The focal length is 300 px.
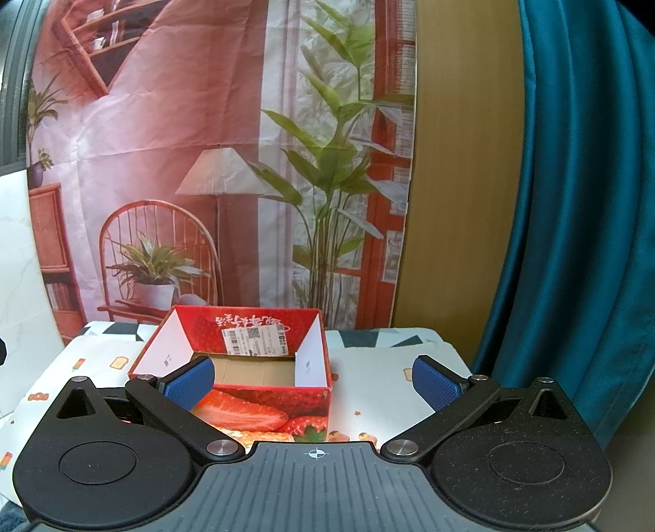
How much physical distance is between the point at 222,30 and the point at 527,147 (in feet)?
2.60

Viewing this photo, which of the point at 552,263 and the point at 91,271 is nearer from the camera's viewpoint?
the point at 552,263

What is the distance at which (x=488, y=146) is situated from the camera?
59.2 centimetres

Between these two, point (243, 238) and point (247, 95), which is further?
point (243, 238)

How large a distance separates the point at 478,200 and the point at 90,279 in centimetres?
116.9

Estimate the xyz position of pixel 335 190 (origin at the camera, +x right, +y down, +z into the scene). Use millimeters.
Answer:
(53, -242, 751)

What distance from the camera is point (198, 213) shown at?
75.7 cm

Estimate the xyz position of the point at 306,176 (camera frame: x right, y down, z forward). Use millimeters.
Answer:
(-21, -275, 734)

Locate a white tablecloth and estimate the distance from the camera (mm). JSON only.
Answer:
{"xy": [377, 368], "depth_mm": 638}

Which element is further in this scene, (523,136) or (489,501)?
(523,136)

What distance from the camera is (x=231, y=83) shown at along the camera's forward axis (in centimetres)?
62.0

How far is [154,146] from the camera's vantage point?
672 mm

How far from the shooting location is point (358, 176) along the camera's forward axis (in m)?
0.73

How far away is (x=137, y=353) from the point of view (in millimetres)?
627

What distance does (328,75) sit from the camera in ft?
2.04

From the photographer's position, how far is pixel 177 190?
28.66 inches

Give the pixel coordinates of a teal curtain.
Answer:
(573, 204)

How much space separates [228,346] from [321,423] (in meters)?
0.29

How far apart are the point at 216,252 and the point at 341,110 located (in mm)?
499
